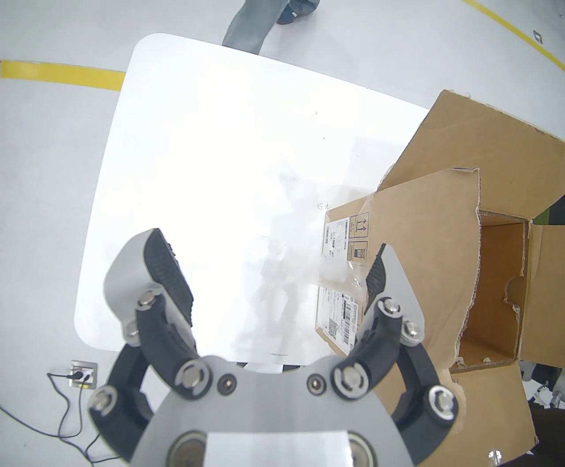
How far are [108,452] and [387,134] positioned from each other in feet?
5.292

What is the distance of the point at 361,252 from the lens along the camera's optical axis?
268mm

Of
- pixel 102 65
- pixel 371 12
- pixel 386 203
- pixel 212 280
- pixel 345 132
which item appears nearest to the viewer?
pixel 386 203

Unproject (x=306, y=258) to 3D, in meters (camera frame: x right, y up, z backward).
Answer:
(0.062, -0.046, -0.416)

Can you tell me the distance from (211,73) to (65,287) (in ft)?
3.432

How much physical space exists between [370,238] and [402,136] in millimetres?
353

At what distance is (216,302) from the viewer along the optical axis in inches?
15.07

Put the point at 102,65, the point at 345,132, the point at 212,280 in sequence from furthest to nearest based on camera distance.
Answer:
the point at 102,65
the point at 345,132
the point at 212,280

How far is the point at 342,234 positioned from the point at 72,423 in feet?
4.597

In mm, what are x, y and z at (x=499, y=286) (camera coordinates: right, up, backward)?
(382, -87, -332)

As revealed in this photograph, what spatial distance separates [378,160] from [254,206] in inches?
11.28

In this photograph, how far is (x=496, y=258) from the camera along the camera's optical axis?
1.130 ft

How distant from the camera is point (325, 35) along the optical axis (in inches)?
44.39

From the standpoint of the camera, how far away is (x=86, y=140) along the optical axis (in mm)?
892

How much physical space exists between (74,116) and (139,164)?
3.096 ft

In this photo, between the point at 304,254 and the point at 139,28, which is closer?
the point at 304,254

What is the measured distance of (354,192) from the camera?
43.8 centimetres

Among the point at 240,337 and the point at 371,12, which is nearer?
the point at 240,337

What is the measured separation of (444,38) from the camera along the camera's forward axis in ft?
4.263

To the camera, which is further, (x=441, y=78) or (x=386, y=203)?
(x=441, y=78)

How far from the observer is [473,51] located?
134.7cm

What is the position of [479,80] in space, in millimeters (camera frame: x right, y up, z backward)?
(1450, 1096, -1337)

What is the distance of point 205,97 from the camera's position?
392mm
